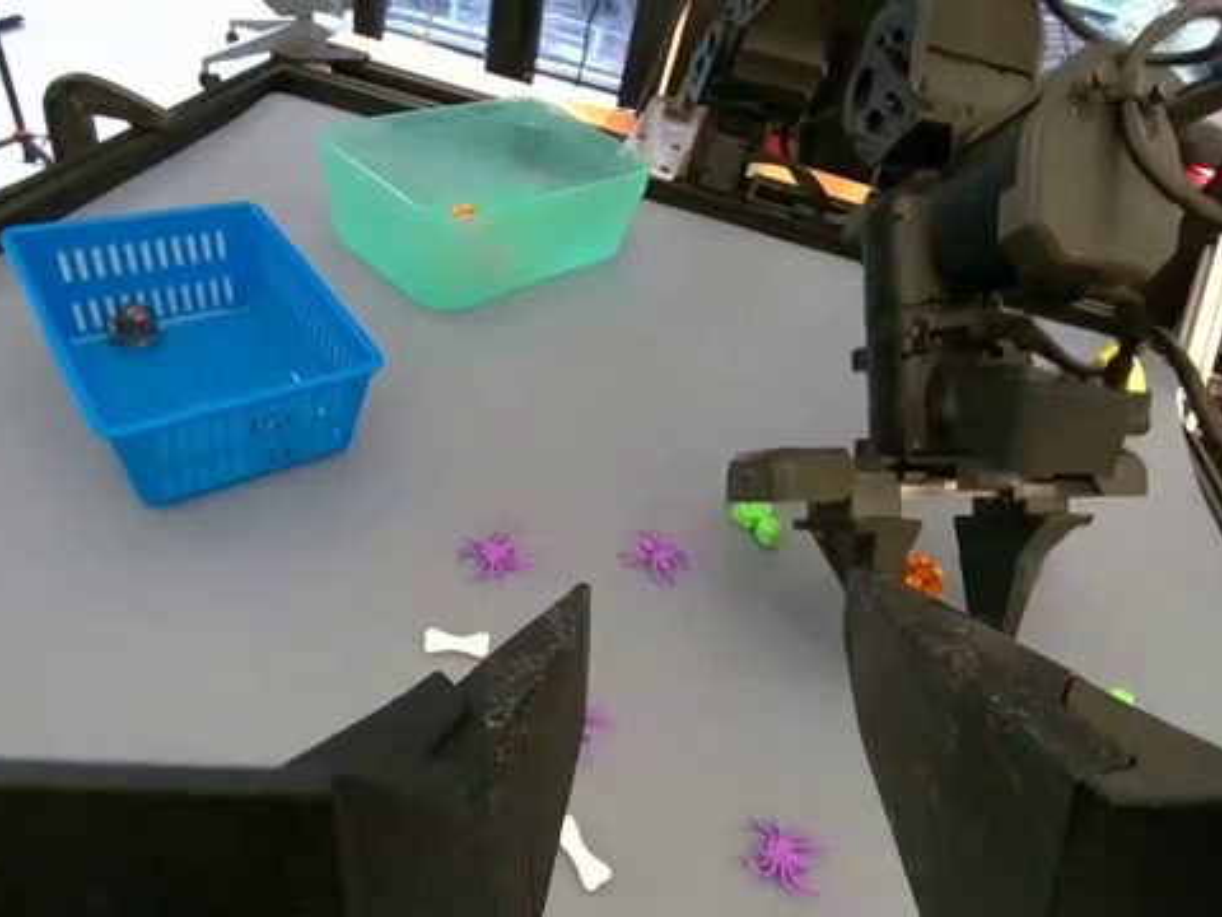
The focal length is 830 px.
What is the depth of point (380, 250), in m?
0.49
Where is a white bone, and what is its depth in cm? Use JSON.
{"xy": [591, 867], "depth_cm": 27.1}
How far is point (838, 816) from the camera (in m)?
0.31
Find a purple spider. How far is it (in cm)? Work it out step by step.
Position in the image: (782, 849)
Edges: (748, 850), (810, 864)
Apparent size = sqrt((810 - 748)^2 + (864 - 850)^2) = 64 px
Real size ≈ 2.2 cm
Distance = focal length * real size / apparent size = 830 * 2.2 / 64 = 28.5 cm
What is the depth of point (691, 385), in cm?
48.7
